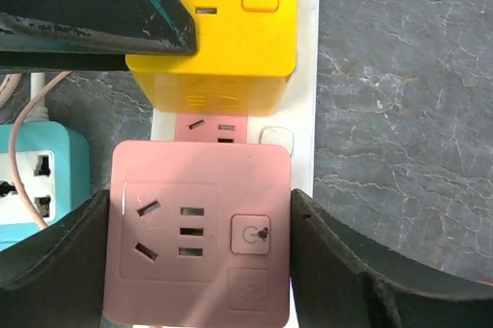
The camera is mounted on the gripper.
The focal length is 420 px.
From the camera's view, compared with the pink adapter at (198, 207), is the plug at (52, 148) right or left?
left
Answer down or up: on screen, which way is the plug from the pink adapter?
up
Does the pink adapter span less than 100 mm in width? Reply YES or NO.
YES
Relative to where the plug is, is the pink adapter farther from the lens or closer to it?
closer
